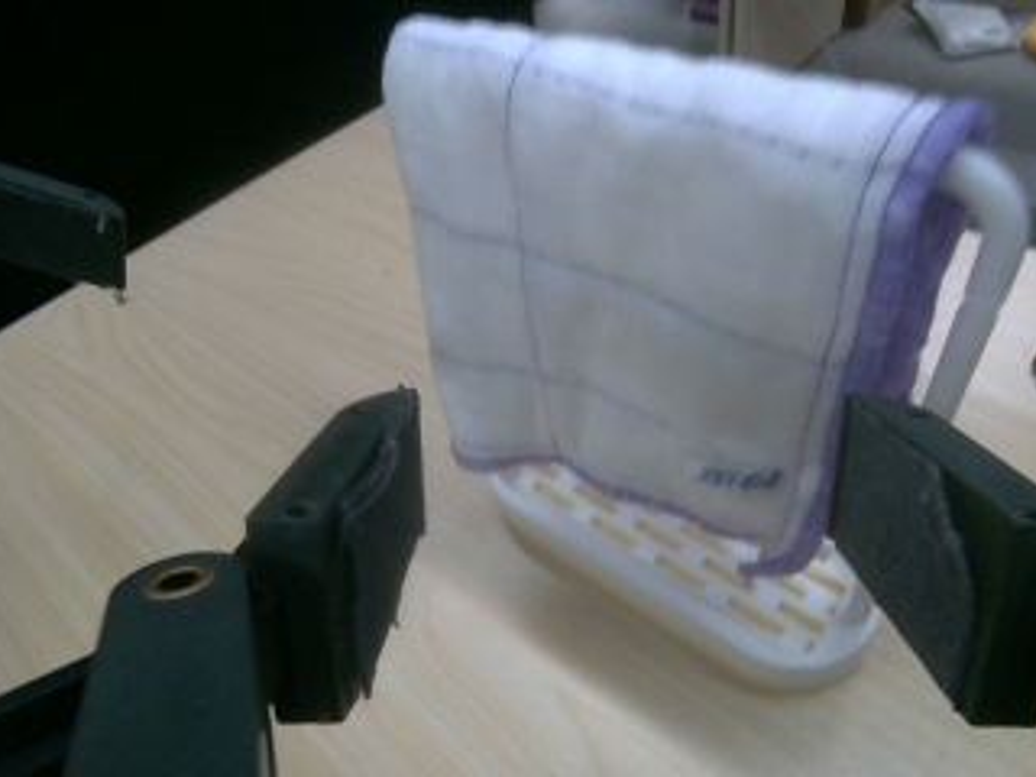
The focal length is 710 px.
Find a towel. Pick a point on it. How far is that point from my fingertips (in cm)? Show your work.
Where the fingertips would meet: pixel (617, 429), depth: about 11.2 cm
Towel: pixel (691, 228), depth: about 14.8 cm
Ahead = object depth - fingertip depth = 14.8 - 11.2 = 3.6 cm
Right of the fingertips: about 1.8 cm
Down from the fingertips: about -4.0 cm
Straight-line distance = sqrt(ahead^2 + right^2 + down^2) = sqrt(3.6^2 + 1.8^2 + (-4.0)^2) = 5.7 cm
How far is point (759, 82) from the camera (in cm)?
13.2
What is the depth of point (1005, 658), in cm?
6.9
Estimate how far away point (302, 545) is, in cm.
6.6
